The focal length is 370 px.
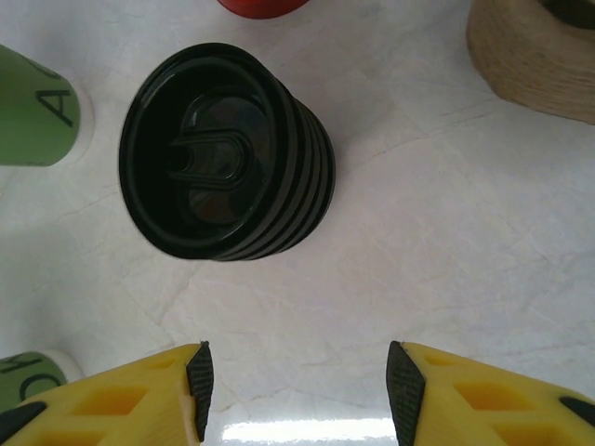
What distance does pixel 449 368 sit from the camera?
0.074 m

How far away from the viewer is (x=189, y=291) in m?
0.236

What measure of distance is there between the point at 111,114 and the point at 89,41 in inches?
2.23

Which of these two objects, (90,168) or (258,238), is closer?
(258,238)

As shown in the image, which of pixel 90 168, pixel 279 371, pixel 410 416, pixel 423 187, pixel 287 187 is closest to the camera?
pixel 410 416

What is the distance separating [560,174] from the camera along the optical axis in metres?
0.173

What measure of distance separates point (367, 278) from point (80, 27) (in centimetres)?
26.4

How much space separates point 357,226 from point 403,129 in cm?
5.7

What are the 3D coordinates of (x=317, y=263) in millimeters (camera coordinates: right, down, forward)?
(14, 22, 210)

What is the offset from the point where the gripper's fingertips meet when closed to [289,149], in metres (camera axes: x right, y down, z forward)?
(-0.003, -0.064, 0.047)

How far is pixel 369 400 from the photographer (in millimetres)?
203

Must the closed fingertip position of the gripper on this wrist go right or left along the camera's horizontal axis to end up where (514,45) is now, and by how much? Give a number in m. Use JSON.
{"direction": "right", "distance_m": 0.066}

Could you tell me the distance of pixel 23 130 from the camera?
20.9 cm

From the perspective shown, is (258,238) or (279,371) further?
(279,371)

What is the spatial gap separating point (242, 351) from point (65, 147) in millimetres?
178

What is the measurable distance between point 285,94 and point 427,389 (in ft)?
0.370

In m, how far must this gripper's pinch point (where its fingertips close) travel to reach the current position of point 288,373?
0.136

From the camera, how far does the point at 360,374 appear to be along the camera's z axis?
0.204m

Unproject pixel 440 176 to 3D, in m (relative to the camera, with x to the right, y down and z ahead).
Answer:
(0.076, -0.025, 0.189)

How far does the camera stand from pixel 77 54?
260 millimetres

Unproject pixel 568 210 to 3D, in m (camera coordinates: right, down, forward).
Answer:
(0.131, -0.007, 0.172)

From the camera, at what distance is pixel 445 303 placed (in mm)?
190

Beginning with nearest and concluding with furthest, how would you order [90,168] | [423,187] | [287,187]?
[287,187] → [423,187] → [90,168]

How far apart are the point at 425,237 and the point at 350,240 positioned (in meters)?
0.039

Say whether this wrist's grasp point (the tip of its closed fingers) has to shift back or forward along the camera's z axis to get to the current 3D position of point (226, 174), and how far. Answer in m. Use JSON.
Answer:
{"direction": "forward", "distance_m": 0.075}

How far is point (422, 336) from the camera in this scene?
19.3 centimetres

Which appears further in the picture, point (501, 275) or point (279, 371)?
point (279, 371)
